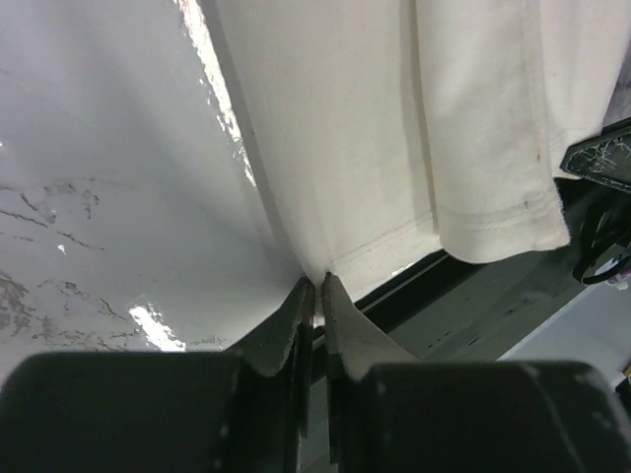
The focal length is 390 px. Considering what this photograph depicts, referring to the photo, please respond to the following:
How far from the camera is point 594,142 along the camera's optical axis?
0.606ft

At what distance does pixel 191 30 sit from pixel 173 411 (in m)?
0.088

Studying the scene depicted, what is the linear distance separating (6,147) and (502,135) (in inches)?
5.71

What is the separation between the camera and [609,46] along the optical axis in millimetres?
163

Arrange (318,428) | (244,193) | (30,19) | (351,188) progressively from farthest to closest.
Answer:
(318,428), (351,188), (244,193), (30,19)

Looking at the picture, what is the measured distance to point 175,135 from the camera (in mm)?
100

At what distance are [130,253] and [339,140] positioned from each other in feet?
0.237

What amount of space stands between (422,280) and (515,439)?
0.172 meters

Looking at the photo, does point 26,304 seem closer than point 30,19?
No

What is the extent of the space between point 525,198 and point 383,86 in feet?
0.231

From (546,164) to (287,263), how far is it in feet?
0.338

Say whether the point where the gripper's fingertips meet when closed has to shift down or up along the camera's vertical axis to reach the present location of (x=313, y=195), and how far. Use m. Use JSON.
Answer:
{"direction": "up", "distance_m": 0.033}

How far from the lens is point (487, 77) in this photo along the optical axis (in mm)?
129

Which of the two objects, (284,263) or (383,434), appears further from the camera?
(284,263)

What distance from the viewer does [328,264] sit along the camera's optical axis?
0.498 feet

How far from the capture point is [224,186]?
11.3 centimetres

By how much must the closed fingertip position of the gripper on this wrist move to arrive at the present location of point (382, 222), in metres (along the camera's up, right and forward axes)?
(0.025, 0.026, 0.007)

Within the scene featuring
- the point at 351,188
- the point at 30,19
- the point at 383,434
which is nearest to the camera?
the point at 383,434

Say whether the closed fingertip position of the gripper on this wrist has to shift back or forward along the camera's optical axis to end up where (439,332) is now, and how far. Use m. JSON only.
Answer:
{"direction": "forward", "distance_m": 0.075}

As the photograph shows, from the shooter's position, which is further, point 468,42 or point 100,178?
point 468,42

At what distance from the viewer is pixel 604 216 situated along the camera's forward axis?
24.9 centimetres

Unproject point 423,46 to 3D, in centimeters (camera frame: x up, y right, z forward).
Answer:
(6.1, 3.3, 12.2)

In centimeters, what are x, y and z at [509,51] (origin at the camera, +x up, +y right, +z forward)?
(6.2, 6.2, 12.6)

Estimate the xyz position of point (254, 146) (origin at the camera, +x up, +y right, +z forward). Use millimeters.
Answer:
(26, -19, 112)

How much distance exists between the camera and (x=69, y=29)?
0.079 meters

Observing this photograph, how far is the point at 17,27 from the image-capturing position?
0.245 feet

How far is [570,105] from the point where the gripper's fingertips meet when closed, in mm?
140
